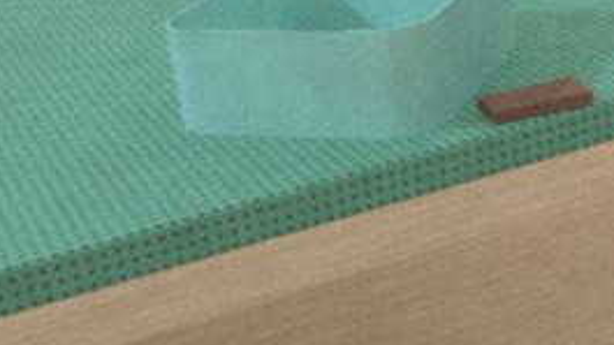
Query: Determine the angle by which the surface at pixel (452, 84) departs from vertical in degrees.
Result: 0
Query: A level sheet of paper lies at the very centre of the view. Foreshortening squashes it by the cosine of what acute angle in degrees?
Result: 68
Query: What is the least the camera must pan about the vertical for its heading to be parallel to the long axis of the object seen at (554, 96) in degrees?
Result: 80
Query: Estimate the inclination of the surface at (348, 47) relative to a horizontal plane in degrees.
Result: 90
